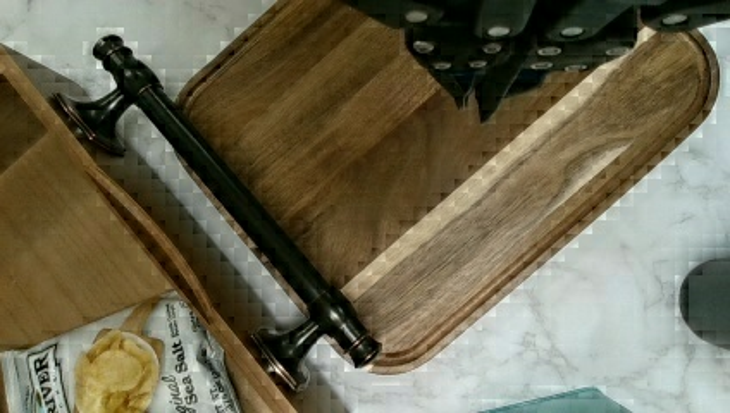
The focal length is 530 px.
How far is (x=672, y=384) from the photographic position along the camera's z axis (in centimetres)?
42.0

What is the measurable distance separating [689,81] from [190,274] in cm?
41.5

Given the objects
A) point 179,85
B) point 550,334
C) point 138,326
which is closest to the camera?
point 138,326

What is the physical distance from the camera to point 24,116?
1.431 feet

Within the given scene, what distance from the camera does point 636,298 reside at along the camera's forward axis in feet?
1.41

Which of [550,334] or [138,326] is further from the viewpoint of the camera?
[550,334]

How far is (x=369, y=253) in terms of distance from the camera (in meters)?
0.44

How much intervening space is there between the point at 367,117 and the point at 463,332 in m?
0.20

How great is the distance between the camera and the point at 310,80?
1.515ft

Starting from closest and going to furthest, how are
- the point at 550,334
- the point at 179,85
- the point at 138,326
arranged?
the point at 138,326, the point at 550,334, the point at 179,85

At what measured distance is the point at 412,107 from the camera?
45.2 cm

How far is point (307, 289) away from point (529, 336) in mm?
190

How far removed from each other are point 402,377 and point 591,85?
28.7cm

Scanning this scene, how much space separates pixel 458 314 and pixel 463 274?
0.03 meters

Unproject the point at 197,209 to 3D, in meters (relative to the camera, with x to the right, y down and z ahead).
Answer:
(-0.153, 0.007, 0.463)

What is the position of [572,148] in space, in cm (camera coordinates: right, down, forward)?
(16.3, -4.3, 43.6)

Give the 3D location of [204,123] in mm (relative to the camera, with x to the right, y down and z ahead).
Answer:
(-148, -68, 466)

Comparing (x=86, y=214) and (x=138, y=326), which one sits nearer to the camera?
(x=138, y=326)

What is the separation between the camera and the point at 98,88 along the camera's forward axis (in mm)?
482

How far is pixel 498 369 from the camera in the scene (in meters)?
0.43

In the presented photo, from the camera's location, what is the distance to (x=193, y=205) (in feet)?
1.52

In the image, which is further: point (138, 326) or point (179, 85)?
point (179, 85)

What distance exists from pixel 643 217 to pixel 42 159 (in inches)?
19.86
